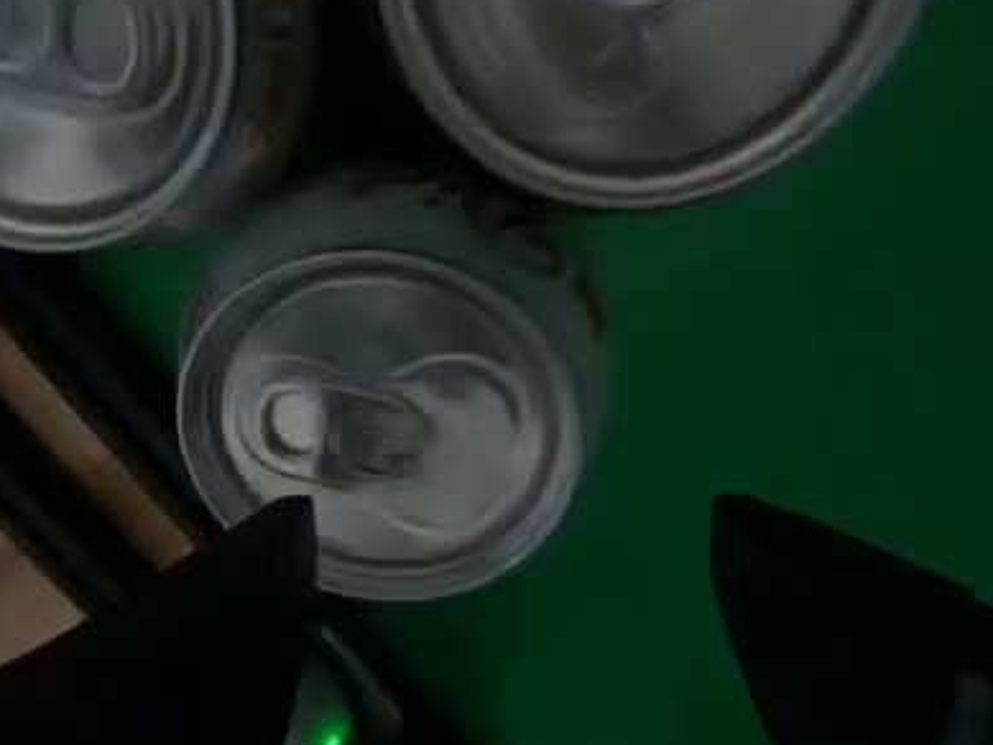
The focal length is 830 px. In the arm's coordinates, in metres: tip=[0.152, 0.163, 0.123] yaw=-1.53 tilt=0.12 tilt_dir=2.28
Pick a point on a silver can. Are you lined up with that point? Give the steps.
Silver can: pixel (391, 368)
Where the gripper would land: (506, 517)
Error right in the image ≈ -0.015 m
Error up in the image ≈ 0.023 m
Image right, in the arm's axes = (cos(yaw), sin(yaw)) = (cos(-1.53), sin(-1.53)) = (0.041, -0.999)
Image up, in the arm's axes = (-sin(yaw), cos(yaw)) = (0.999, 0.041)
Move = error right × image right + error up × image up = -0.015 × (0.041, -0.999) + 0.023 × (0.999, 0.041) = (0.022, 0.016) m
Target = tip + move = (0.152, 0.163) + (0.022, 0.016) = (0.174, 0.179) m
Length of the move = √(0.022² + 0.016²) = 0.027 m
Lined up (within 0.02 m)? 0.027 ≥ 0.02, so no
